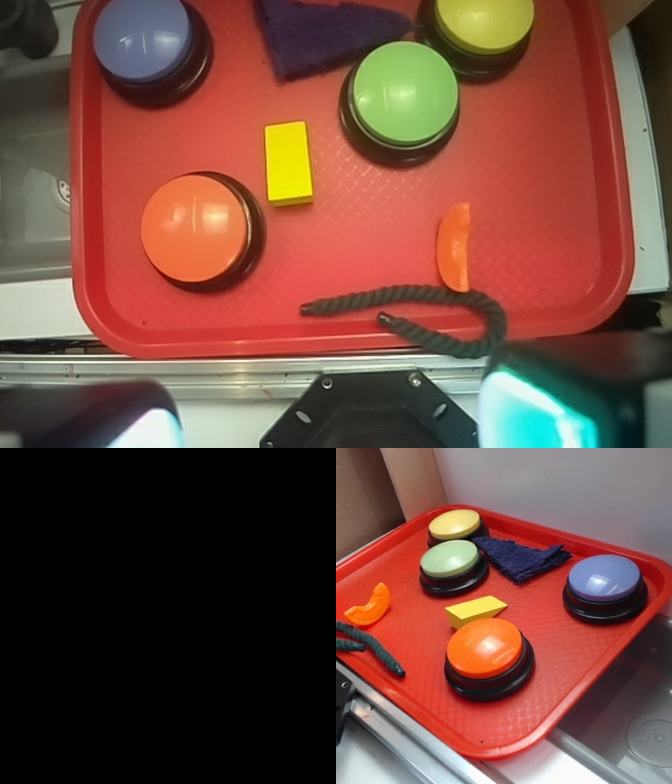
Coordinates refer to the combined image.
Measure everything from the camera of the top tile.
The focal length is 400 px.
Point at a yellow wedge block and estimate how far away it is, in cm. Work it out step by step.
Location: (287, 162)
Edges: (283, 124), (292, 204)
Size in pixels = sqrt((292 - 283)**2 + (204 - 124)**2) = 81 px
Physical size ~ 5.9 cm
Depth = focal length * physical size / size in pixels = 400 * 5.9 / 81 = 29.1 cm
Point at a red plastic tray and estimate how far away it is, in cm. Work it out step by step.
Location: (331, 324)
Edges: (72, 165), (624, 160)
Size in pixels = sqrt((624 - 72)**2 + (165 - 160)**2) = 552 px
Physical size ~ 40.0 cm
Depth = focal length * physical size / size in pixels = 400 * 40.0 / 552 = 29.0 cm
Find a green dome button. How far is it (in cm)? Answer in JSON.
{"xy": [402, 97], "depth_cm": 25.3}
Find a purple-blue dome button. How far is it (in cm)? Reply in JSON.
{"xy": [147, 42], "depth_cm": 26.1}
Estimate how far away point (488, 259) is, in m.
0.28
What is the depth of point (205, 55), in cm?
28.2
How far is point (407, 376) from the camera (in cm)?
25.7
